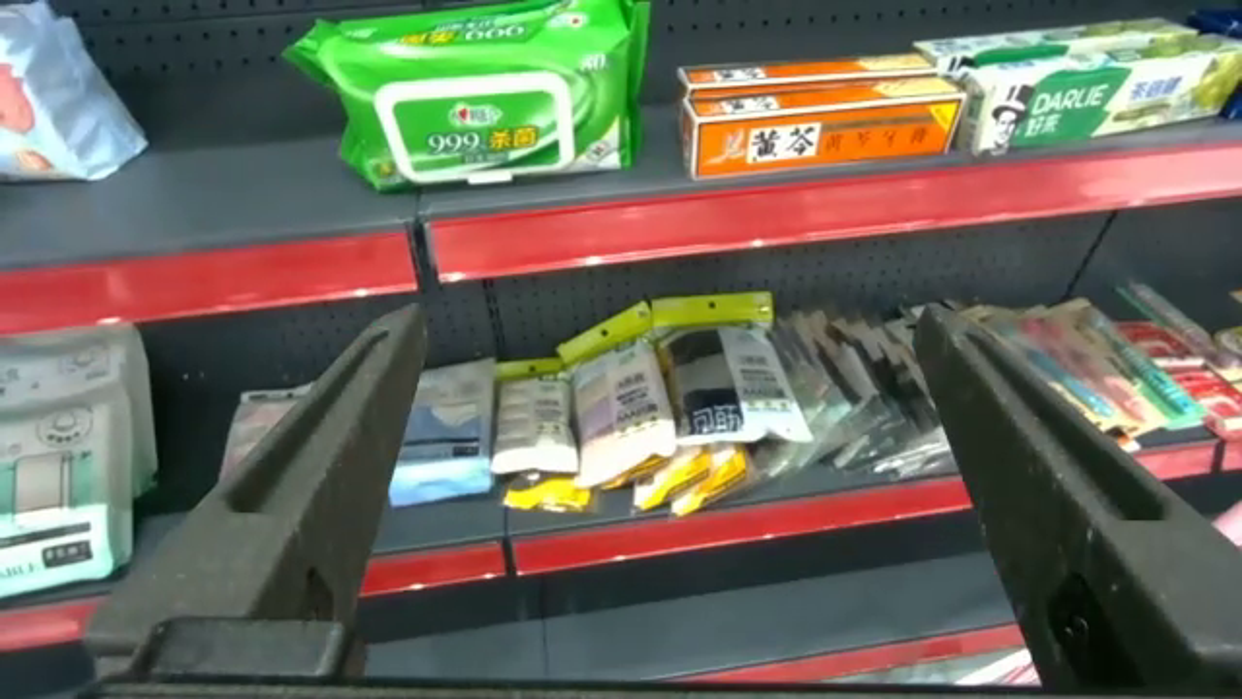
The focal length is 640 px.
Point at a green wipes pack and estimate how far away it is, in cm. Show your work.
Location: (490, 90)
Endpoints: (346, 108), (641, 77)
Apparent size = √((641 − 346)² + (108 − 77)²) = 297 px
Physical size ≈ 18.2 cm
Depth = focal length × physical size ÷ apparent size = 640 × 18.2 ÷ 297 = 39.2 cm
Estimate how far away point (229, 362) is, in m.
0.830
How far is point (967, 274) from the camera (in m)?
0.916
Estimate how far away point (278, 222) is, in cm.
42.5
